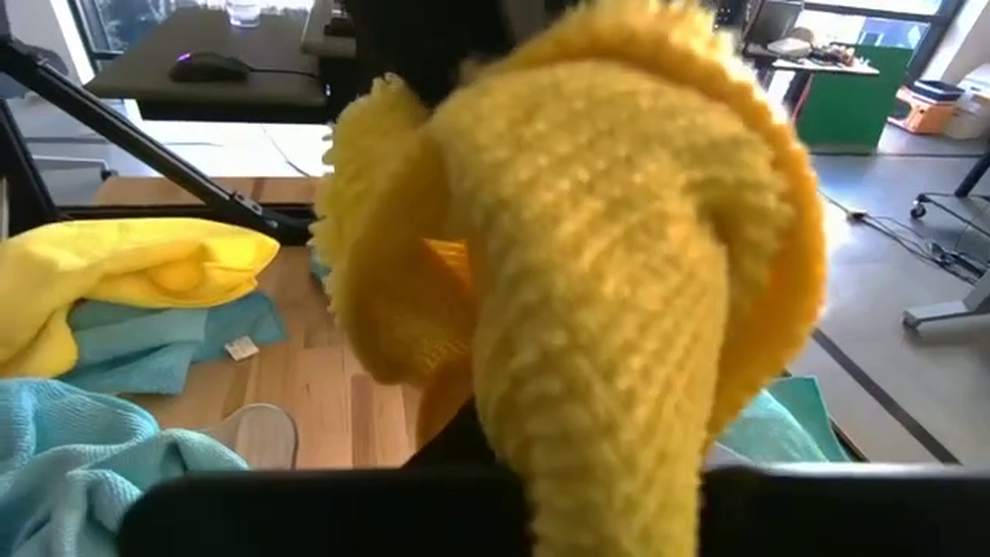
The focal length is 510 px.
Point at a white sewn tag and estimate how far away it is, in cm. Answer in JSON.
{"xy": [242, 348], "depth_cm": 46.4}
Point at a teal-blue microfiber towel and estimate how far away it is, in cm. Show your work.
Position in the image: (143, 345)
Endpoints: (170, 309), (174, 394)
Apparent size = sqrt((174 - 170)**2 + (394 - 309)**2) = 85 px
True size ~ 7.0 cm
Depth = focal length * true size / apparent size = 510 * 7.0 / 85 = 42.0 cm
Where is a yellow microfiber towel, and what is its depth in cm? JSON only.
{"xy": [135, 262], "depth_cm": 40.1}
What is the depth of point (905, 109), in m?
4.326
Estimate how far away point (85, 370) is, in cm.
38.5
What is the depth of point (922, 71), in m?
4.398
